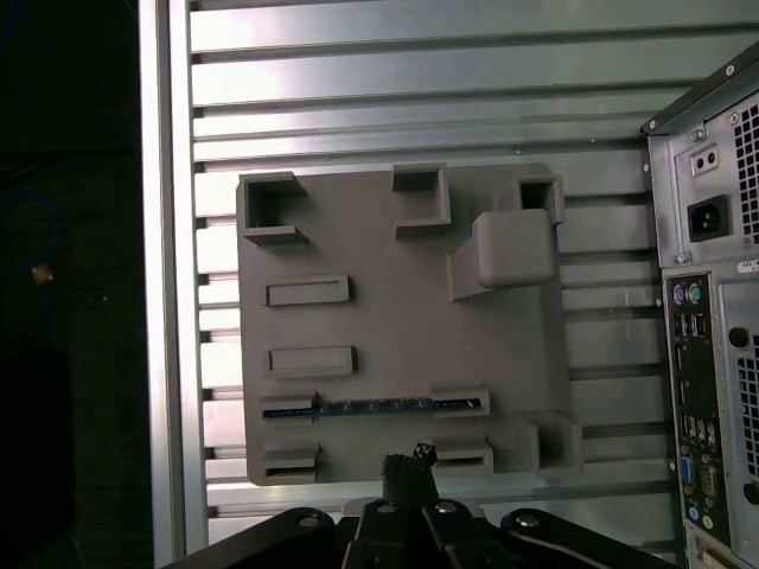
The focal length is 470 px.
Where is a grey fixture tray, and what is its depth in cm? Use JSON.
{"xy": [381, 262], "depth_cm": 31.7}
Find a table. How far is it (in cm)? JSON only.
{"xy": [356, 95], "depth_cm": 33.2}
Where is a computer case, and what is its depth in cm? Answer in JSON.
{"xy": [710, 237], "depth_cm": 28.1}
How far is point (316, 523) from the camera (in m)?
0.10
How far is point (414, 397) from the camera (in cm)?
31.2
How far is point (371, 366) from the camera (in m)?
0.31
